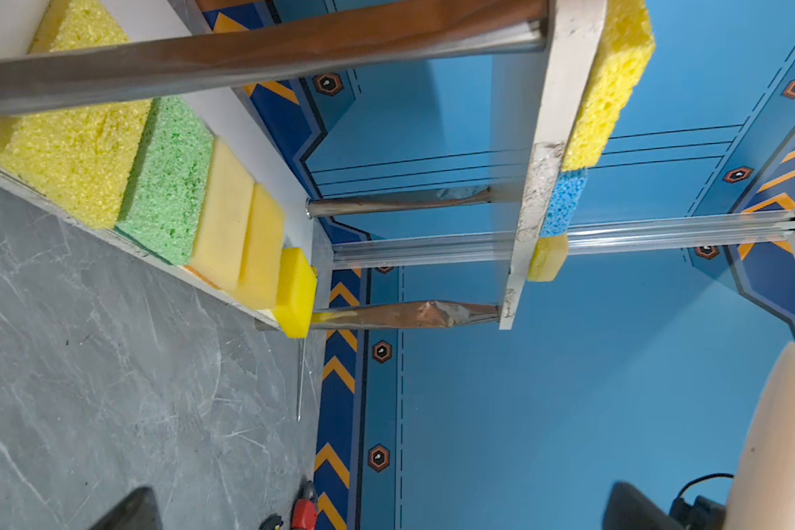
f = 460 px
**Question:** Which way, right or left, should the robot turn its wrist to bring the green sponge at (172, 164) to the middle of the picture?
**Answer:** left

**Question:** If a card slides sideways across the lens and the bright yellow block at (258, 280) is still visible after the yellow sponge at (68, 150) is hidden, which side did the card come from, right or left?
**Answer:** left

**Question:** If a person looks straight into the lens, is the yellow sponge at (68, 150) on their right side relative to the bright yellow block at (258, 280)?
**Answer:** yes

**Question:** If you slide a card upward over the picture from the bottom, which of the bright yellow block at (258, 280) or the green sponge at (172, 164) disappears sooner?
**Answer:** the bright yellow block

